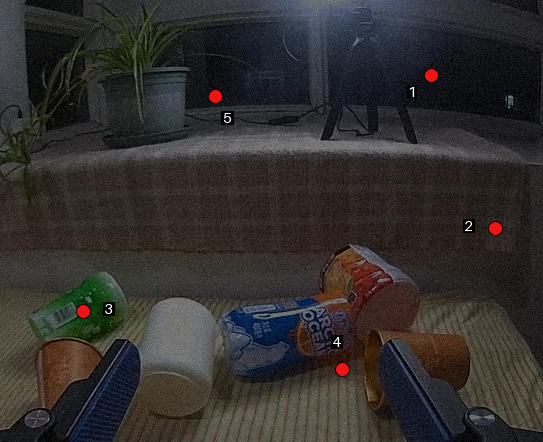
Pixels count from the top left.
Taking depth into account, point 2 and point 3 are twenty inches apart.
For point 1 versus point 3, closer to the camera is point 3.
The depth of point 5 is forty-six inches.
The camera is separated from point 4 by thirteen inches.
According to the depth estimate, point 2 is sixteen inches from the camera.
